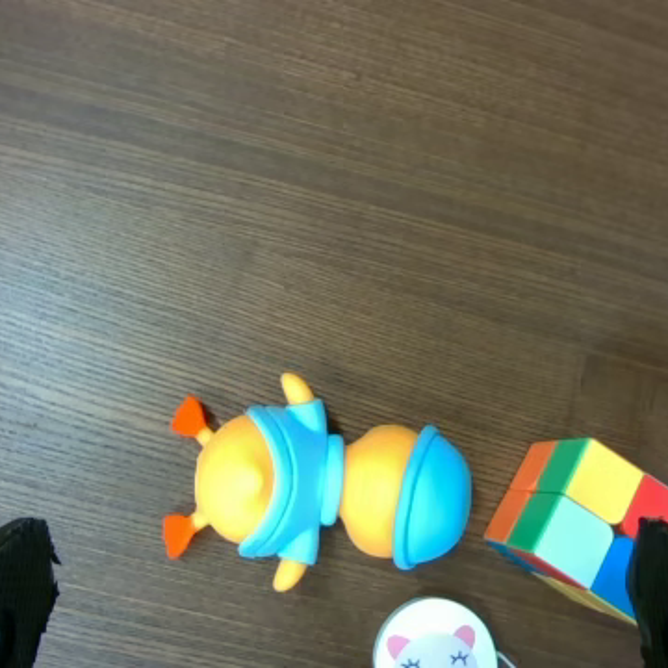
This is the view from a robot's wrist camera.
The remaining forward travel before the fingers are even with the toy at pixel (x=282, y=483) is 94 mm.
Lining my fingers up with the toy at pixel (x=282, y=483) takes a sideways move of 20 mm left.
